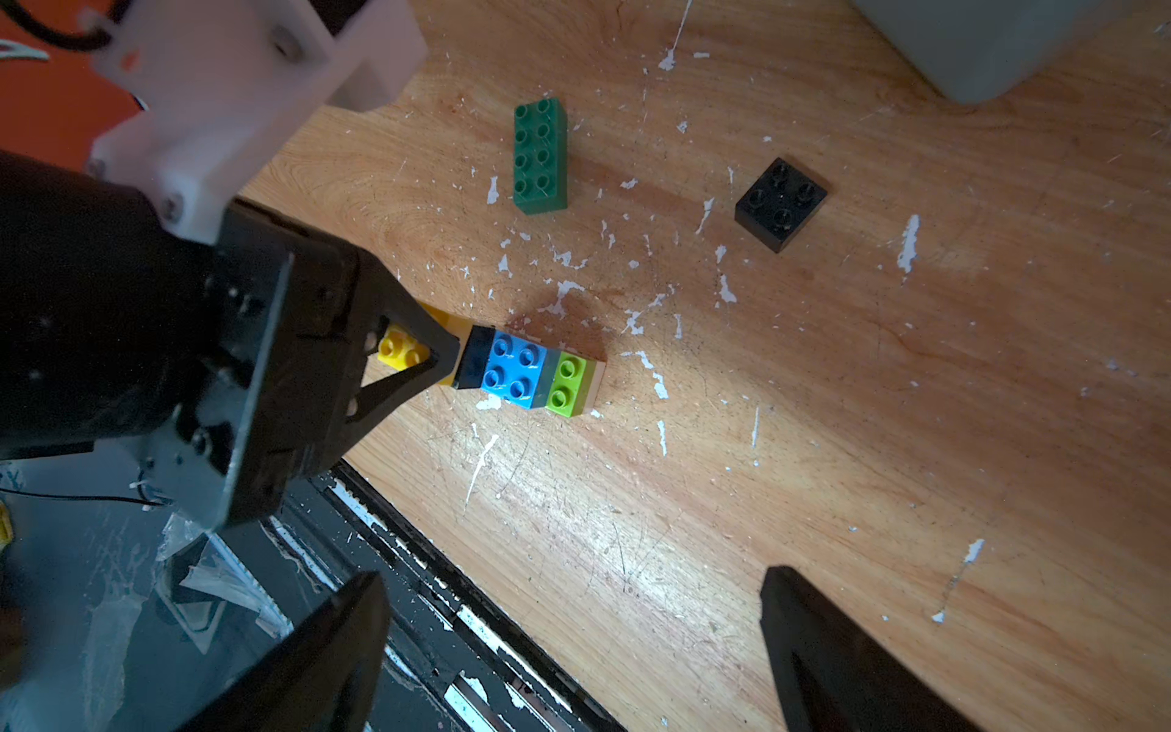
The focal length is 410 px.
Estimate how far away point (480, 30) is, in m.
0.320
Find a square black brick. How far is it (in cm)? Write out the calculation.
Pixel: (780, 202)
Endpoints: (754, 181), (804, 222)
Span in pixels = sqrt((804 - 754)^2 + (222 - 181)^2) = 65 px
Physical span ≈ 3.3 cm
Distance from the camera = focal length * physical span / span in pixels = 410 * 3.3 / 65 = 20.8 cm
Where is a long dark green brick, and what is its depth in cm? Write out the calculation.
Pixel: (540, 154)
Endpoints: (513, 156), (567, 156)
Span in pixels = 567 - 513 = 54 px
Physical span ≈ 3.5 cm
Distance from the camera = focal length * physical span / span in pixels = 410 * 3.5 / 54 = 26.6 cm
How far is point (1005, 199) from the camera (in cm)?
19.8
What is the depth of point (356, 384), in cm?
13.0
